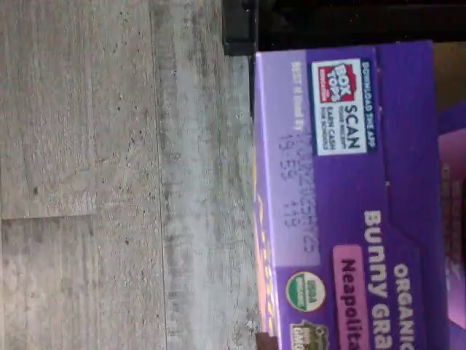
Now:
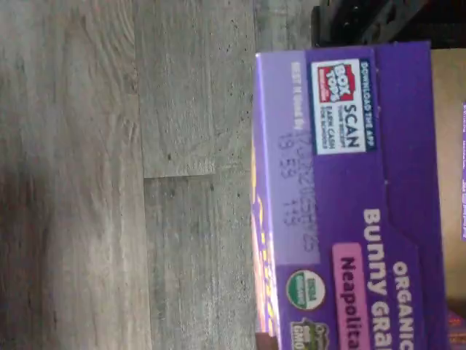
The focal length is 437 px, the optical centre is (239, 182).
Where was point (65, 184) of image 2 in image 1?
out of view
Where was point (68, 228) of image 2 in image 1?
out of view
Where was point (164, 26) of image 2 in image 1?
[34, 21]
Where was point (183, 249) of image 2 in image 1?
[51, 315]
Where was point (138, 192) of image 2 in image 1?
out of view
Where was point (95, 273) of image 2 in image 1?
out of view
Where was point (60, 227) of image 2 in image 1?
out of view
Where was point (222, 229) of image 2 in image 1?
[104, 288]
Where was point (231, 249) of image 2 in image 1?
[115, 314]
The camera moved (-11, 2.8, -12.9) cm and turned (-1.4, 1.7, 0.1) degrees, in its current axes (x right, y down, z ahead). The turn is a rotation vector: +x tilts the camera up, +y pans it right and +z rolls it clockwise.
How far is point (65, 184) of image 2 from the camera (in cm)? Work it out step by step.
In image 1: out of view, so can't triangulate
Estimated depth ~ 51.6 cm
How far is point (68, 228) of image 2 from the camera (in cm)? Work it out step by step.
In image 1: out of view, so can't triangulate
Estimated depth ~ 51.5 cm
